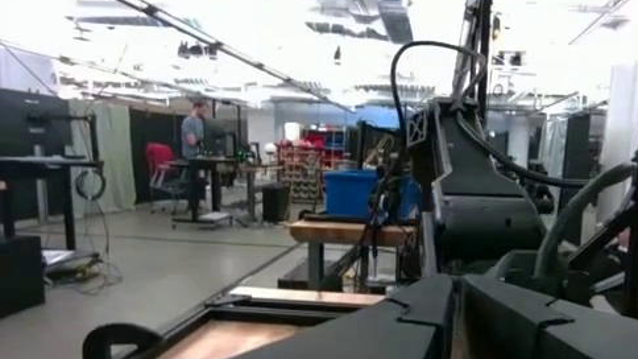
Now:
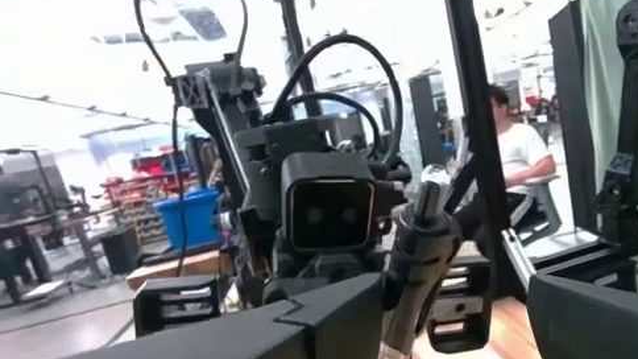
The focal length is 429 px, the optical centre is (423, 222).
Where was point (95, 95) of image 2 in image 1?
[292, 68]
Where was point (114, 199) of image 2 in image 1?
[280, 159]
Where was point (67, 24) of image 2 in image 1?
[293, 10]
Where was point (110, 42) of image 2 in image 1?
[319, 30]
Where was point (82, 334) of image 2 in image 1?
[227, 261]
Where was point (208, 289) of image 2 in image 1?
moved
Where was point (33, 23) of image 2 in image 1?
[271, 6]
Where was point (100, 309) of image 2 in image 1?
[246, 245]
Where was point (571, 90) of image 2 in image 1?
out of view
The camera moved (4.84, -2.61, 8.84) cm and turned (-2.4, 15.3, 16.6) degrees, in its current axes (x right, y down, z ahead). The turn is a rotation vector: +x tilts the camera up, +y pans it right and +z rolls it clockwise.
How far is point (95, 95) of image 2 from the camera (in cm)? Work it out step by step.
In image 1: (292, 68)
Lens distortion: small
With the camera's turn undone = (292, 68) rotated by (2.4, -15.3, -16.6) degrees = (99, 93)
Shift in x = 99 - 95 = 4 px, too small to triangulate
Estimated depth ≈ 432.8 cm
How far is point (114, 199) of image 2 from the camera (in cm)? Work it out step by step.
In image 1: (280, 159)
Lens distortion: small
With the camera's turn undone = (280, 159) rotated by (2.4, -15.3, -16.6) degrees = (119, 199)
Shift in x = 119 - 114 = 5 px, too small to triangulate
Estimated depth ≈ 454.7 cm
